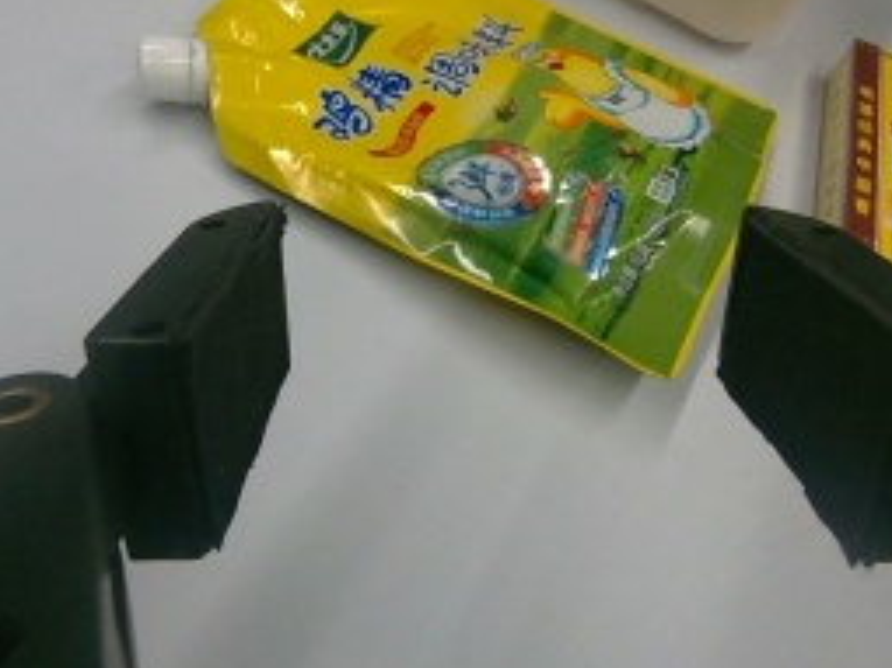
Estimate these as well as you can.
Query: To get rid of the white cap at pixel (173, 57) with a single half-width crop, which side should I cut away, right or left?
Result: left
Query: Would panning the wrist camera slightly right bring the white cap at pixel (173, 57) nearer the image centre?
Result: no
